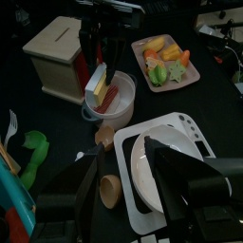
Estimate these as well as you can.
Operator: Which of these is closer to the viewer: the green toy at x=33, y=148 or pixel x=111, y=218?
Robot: Pixel x=111, y=218.
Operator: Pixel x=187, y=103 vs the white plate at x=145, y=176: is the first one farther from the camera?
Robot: Yep.
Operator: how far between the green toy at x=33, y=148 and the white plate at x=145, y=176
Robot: 10.1 inches.
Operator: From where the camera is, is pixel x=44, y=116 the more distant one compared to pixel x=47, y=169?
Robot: Yep.
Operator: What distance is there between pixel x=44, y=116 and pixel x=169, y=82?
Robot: 13.8 inches.
